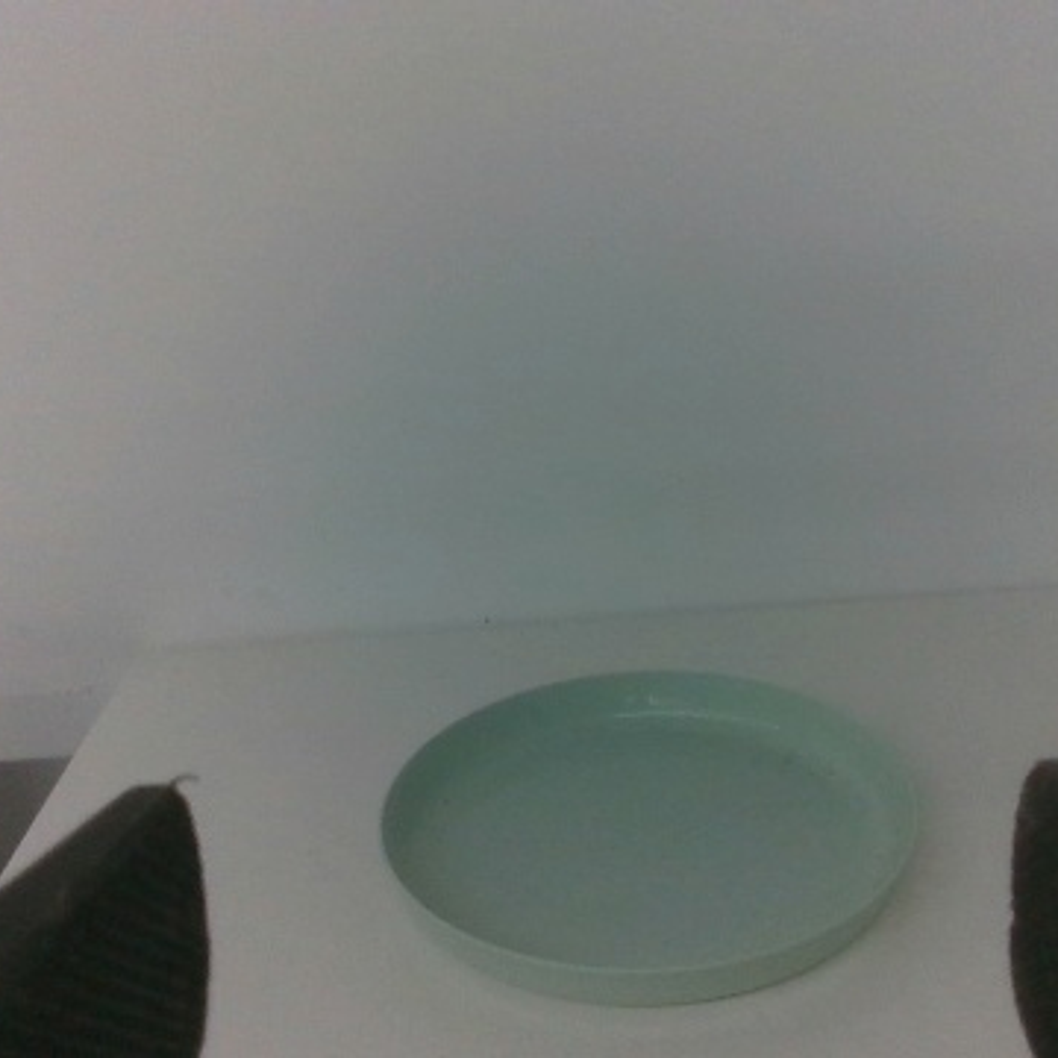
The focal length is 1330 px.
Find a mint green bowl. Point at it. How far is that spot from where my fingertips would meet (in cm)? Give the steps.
Where the fingertips would meet: pixel (623, 855), depth ≈ 11.9 cm
Mint green bowl: pixel (656, 821), depth ≈ 47.8 cm
Ahead = object depth - fingertip depth = 47.8 - 11.9 = 35.9 cm
Right of the fingertips ≈ 2.3 cm
Down from the fingertips ≈ 7.4 cm
Distance = √(ahead² + right² + down²) = √(35.9² + 2.3² + 7.4²) = 36.7 cm
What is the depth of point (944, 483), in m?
0.64
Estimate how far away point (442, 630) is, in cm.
65.5
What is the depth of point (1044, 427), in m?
0.63
